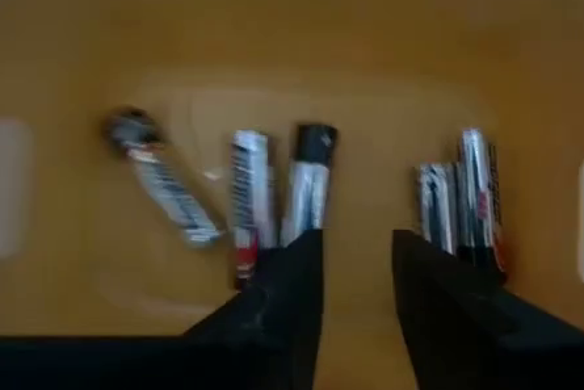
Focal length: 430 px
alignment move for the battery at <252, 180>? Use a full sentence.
The sideways and vertical offset from the gripper's axis to the battery at <252, 180> is 3.0 centimeters to the left and 0.7 centimeters up.
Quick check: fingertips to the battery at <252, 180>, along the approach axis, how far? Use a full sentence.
Measured along the approach axis, the fingertips are short of the battery at <252, 180> by 2.8 centimeters.
